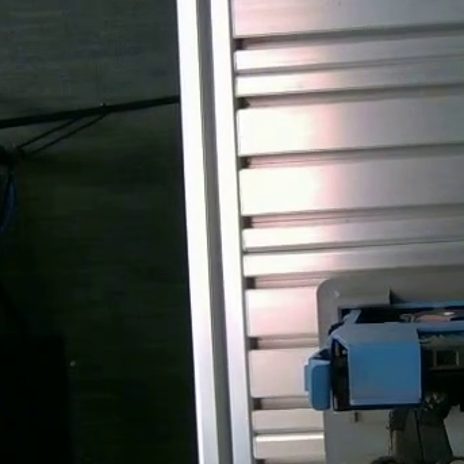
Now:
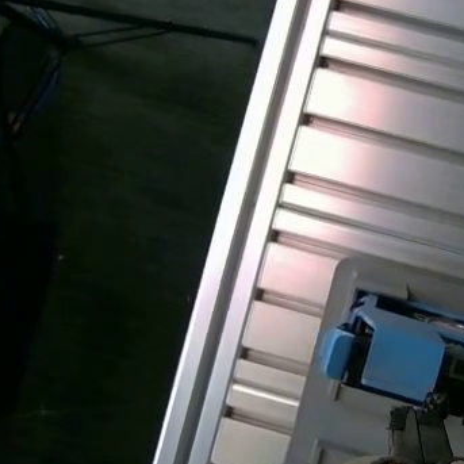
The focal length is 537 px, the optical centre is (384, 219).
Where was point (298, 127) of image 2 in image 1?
[238, 172]
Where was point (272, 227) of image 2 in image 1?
[245, 275]
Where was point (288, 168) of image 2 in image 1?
[242, 214]
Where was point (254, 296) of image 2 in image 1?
[249, 346]
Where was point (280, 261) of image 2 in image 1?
[263, 305]
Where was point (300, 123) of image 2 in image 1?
[240, 167]
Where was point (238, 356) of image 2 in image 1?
[252, 408]
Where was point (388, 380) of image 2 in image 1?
[376, 393]
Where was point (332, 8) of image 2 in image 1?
[234, 49]
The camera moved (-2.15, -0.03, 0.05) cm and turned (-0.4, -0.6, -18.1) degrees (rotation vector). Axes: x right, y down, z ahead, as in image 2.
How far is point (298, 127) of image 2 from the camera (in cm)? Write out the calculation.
Same point in image 1: (238, 172)
Lens distortion: small
Without the rotation = (238, 172) rotated by (0.4, 0.6, 18.1) degrees = (266, 126)
Parallax in x = 266 - 298 = -32 px
Pixels from centre = 266 - 384 = -118 px
Depth = (focal length × move right - pixels from centre × move ahead) / parallax = (537 × (-2.15) - (-118) × 0.05) / (-32) = (-1154.55 - (-5.9)) / (-32) = -1148.65 / (-32) = 35.9 cm
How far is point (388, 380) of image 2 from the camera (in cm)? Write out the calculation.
Same point in image 1: (376, 393)
Lens distortion: small
Without the rotation = (376, 393) rotated by (0.4, 0.6, 18.1) degrees = (329, 379)
Parallax in x = 329 - 388 = -59 px
Pixels from centre = 329 - 384 = -55 px
Depth = (focal length × move right - pixels from centre × move ahead) / parallax = (537 × (-2.15) - (-55) × 0.05) / (-59) = (-1154.55 - (-2.75)) / (-59) = -1151.8 / (-59) = 19.5 cm
